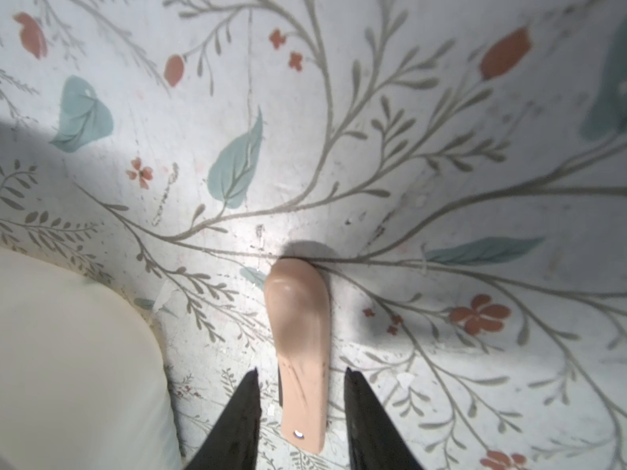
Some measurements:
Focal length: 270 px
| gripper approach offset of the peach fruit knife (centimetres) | 0.7 |
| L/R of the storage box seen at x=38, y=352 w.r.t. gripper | left |
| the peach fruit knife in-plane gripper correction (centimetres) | left by 0.3 / up by 0.6 |
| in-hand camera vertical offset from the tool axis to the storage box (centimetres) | up by 1.2 |
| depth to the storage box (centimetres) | 9.3 |
